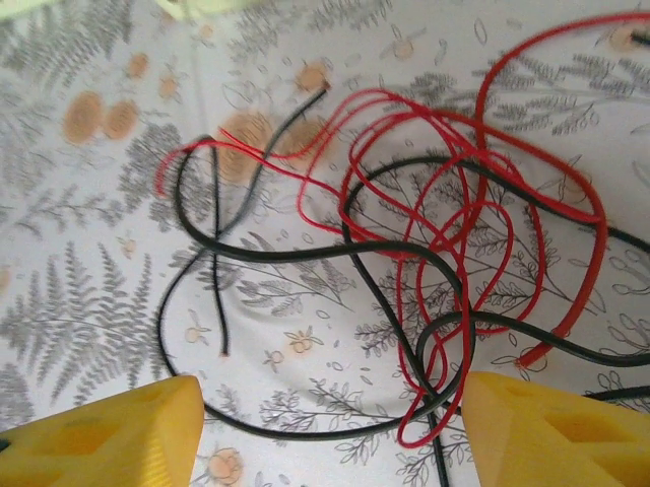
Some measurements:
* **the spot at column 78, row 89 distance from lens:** 28.9 centimeters
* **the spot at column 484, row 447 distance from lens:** 8.3 centimeters
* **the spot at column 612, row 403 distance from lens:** 13.3 centimeters
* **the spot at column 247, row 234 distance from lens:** 20.5 centimeters
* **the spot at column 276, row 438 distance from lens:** 17.8 centimeters
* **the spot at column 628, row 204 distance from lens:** 14.2 centimeters
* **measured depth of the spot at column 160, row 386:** 8.4 centimeters
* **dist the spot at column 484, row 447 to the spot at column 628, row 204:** 11.2 centimeters
